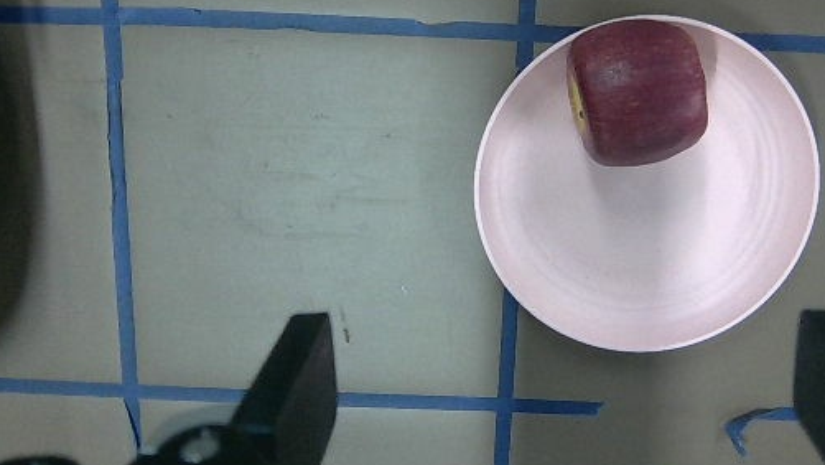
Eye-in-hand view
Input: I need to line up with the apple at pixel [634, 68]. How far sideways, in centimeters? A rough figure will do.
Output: My estimate is 5 cm right.
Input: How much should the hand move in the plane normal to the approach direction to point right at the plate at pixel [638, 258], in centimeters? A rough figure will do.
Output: It's 6 cm right and 9 cm down.
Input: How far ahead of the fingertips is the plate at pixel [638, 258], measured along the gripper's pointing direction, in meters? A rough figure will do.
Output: Looks like 0.30 m.
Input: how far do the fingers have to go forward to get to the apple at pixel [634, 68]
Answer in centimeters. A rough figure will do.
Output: Close to 23 cm.
